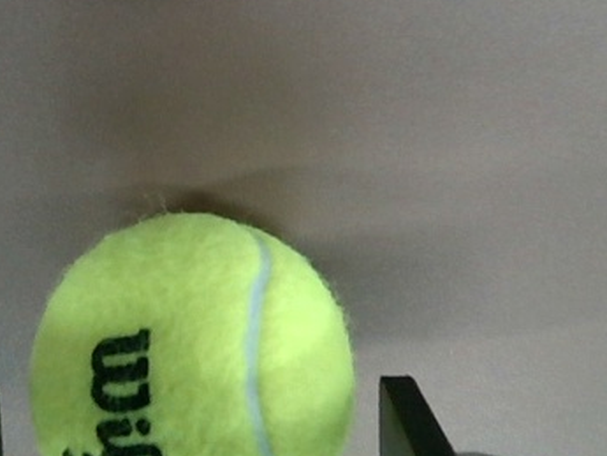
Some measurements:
How far are the gripper fingertips from the tennis ball at (192, 382)? Report lengths in millimetres.
56 mm.

